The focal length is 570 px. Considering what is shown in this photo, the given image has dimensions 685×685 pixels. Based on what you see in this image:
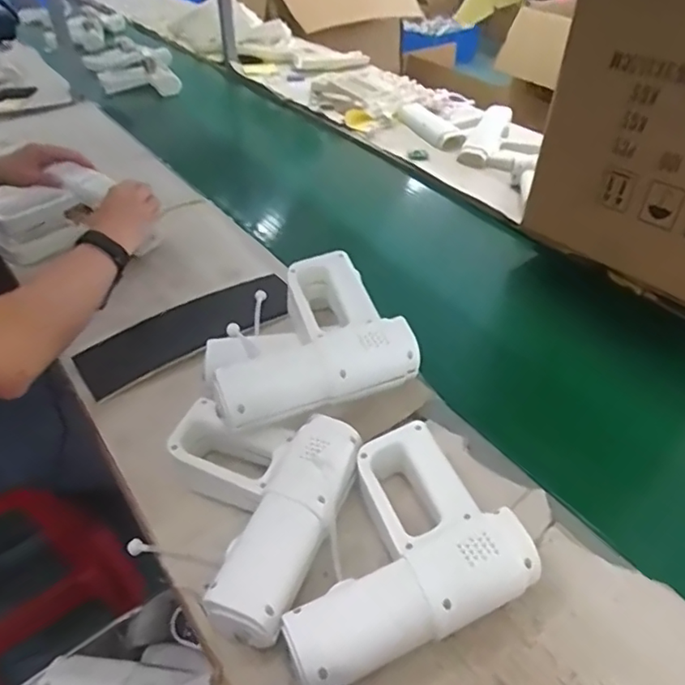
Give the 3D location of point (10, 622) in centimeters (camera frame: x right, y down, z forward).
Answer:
(-63.5, 54.0, 106.9)

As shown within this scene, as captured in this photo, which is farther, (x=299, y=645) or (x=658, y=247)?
(x=658, y=247)

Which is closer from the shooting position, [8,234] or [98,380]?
[98,380]

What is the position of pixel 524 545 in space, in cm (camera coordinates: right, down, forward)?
(15.0, 16.8, 45.2)

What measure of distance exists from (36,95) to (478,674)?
5.841 ft

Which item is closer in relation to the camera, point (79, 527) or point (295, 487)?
point (295, 487)

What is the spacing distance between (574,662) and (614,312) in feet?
1.955

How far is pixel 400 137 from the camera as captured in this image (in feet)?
4.360

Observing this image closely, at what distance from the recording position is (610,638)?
439mm

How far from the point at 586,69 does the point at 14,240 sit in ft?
2.866

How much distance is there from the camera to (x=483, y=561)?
437 mm

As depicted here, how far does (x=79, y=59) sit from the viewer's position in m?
2.091

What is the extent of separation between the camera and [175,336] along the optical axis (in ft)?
2.581

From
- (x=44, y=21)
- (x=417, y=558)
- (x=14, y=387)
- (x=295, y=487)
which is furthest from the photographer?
(x=44, y=21)

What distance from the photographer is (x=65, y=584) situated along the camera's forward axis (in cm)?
108.5

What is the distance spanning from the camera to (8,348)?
587 mm

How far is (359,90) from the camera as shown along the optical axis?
1539 millimetres

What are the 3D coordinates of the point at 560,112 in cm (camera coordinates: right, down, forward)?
(30.4, -31.8, 80.7)

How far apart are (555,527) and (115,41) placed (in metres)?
2.630

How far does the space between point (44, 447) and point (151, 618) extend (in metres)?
0.300

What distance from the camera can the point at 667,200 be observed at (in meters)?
0.721

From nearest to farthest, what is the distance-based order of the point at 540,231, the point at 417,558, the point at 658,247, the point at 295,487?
the point at 417,558
the point at 295,487
the point at 658,247
the point at 540,231

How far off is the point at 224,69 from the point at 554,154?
1.683m
